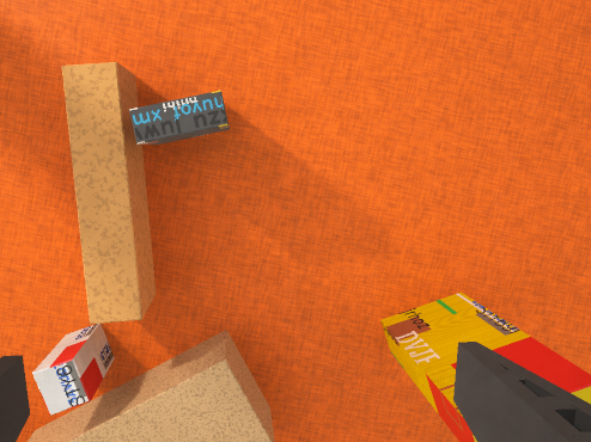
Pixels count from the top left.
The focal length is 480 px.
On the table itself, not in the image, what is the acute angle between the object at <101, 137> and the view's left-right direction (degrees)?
86
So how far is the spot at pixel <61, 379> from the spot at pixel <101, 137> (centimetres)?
15.3
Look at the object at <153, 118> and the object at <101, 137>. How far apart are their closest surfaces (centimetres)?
0.9
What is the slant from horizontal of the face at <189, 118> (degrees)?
0
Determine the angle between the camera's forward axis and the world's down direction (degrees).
12
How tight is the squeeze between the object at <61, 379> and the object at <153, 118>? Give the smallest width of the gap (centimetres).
14.1
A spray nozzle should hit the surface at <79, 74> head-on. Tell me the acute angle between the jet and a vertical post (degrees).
0
